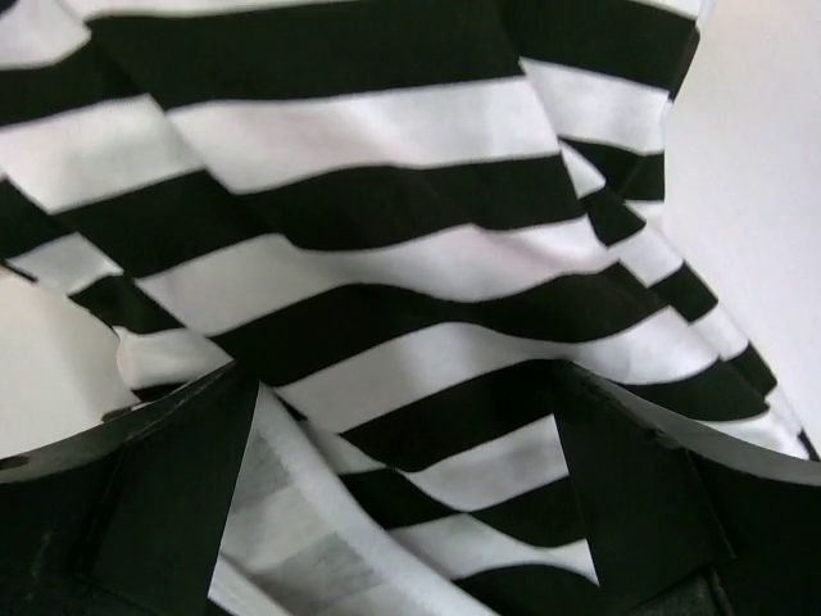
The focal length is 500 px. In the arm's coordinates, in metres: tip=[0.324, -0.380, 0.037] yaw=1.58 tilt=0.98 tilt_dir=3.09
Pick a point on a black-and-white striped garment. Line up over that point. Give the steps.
Black-and-white striped garment: at (377, 202)
Going straight down, the gripper lands at: (405, 377)
Offset right in the picture ~ -0.011 m
Offset up in the picture ~ 0.040 m
Picture right, in the arm's axes = (cos(yaw), sin(yaw)) = (cos(1.58), sin(1.58)) = (-0.009, 1.000)
Picture up, in the arm's axes = (-sin(yaw), cos(yaw)) = (-1.000, -0.009)
Move = offset right * picture right + offset up * picture up = -0.011 * (-0.009, 1.000) + 0.040 * (-1.000, -0.009) = (-0.040, -0.011) m
New position = tip + move = (0.324, -0.380) + (-0.040, -0.011) = (0.284, -0.391) m
Length of the move = sqrt((-0.040)**2 + (-0.011)**2) = 0.041 m
Lined up before moving (within 0.02 m)? 0.041 >= 0.02, so no
